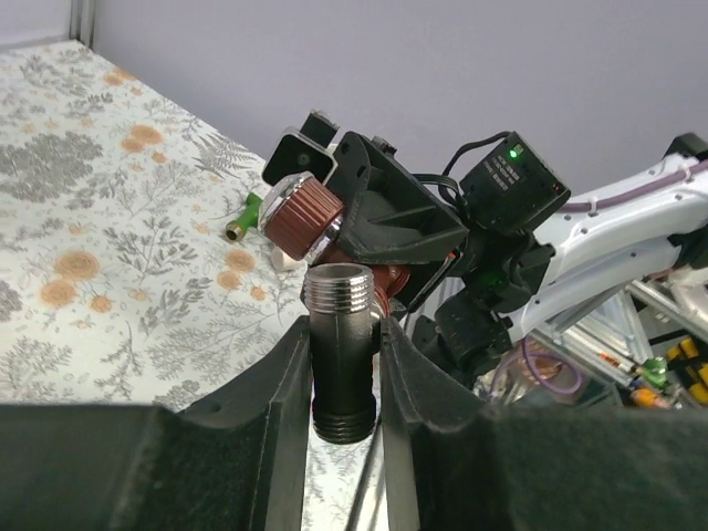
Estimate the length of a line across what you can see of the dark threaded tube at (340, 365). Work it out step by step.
Actual size ~ 5.2 cm
Edge pixels: (339, 264), (341, 444)
Size in the image = sqrt((341 - 339)**2 + (444 - 264)**2) = 180 px
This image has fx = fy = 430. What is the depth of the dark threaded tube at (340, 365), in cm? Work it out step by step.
Distance = focal length * actual size / size in the image = 430 * 5.2 / 180 = 12.4 cm
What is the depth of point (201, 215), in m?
0.583
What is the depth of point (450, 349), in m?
0.498
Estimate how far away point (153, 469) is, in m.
0.036
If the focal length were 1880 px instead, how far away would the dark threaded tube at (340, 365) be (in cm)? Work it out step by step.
Distance = focal length * actual size / size in the image = 1880 * 5.2 / 180 = 54.3 cm
